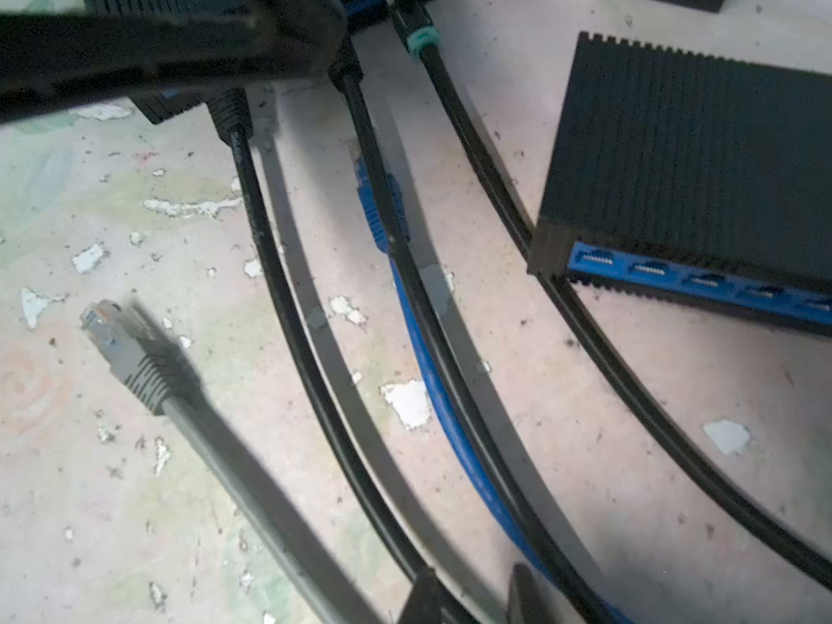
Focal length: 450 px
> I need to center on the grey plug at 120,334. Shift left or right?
Left
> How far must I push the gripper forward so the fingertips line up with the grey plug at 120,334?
Approx. 0.069 metres
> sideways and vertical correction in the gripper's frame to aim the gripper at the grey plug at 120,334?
Left 0.110 metres and up 0.021 metres
